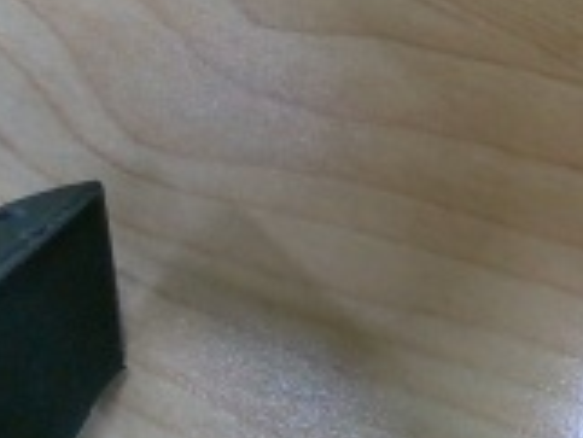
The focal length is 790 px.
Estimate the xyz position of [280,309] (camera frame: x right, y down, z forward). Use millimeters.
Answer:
(-1, 12, 106)

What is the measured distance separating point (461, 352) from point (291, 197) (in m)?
0.032

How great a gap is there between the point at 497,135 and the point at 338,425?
4.5 cm

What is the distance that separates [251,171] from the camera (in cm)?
11.4

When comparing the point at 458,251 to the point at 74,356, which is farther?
the point at 458,251

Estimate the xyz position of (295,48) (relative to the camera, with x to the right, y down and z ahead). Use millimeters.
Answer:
(1, -26, 120)

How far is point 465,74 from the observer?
4.50 inches

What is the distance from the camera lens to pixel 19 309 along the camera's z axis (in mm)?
75

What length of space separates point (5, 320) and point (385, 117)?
6.0 cm

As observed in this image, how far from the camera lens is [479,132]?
0.110 m

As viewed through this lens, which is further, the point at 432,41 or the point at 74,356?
the point at 432,41

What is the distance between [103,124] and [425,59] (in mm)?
48

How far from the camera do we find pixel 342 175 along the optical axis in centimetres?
11.1

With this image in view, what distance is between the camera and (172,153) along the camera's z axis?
0.117 m

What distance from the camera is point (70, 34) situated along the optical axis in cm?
12.8

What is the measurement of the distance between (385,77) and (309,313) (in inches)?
1.45

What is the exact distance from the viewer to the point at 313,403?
0.101 m

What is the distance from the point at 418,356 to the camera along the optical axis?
100 mm

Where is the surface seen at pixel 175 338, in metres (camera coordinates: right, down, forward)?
(-0.014, 0.015, 0.107)
